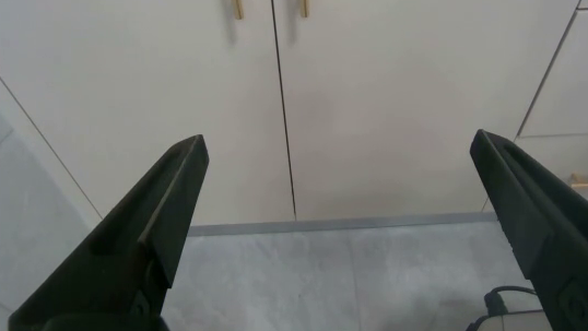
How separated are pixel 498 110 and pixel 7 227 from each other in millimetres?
773

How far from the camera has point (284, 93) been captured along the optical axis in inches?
21.18

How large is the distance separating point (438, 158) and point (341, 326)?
37.9 centimetres

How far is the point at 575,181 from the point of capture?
0.67 meters

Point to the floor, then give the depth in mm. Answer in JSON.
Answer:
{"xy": [327, 276], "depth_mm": 771}

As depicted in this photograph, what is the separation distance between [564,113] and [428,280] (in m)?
0.42

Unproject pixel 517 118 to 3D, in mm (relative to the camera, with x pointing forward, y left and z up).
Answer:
(570, -376, 79)

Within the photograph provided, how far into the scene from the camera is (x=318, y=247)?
0.82 m

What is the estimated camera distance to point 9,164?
542 millimetres

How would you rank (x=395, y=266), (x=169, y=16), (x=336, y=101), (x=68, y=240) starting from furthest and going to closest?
(x=395, y=266), (x=68, y=240), (x=336, y=101), (x=169, y=16)

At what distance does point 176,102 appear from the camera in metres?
0.55

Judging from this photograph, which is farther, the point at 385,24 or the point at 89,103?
the point at 89,103

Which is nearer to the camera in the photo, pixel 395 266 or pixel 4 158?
pixel 4 158

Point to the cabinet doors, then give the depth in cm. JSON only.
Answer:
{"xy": [289, 90], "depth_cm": 53.3}

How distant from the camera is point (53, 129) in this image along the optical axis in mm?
590

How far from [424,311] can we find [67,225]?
69.3cm

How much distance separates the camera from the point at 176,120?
0.58m

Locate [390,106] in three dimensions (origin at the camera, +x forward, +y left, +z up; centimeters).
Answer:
(55.3, -15.4, 9.4)

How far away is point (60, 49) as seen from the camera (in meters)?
0.50
